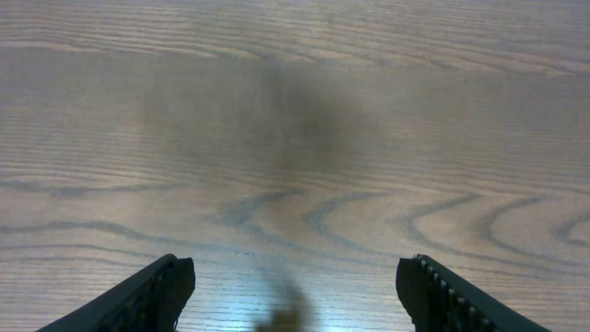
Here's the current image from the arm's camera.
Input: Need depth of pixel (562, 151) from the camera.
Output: Roughly 39.1 centimetres.
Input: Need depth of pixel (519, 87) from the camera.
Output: Roughly 41.6 centimetres.
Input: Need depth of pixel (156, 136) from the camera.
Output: Roughly 38.0 centimetres.
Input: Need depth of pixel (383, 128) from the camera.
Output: Roughly 39.3 centimetres.
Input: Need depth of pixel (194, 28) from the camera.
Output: Roughly 42.7 centimetres.
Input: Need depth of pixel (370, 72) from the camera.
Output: Roughly 41.5 centimetres.
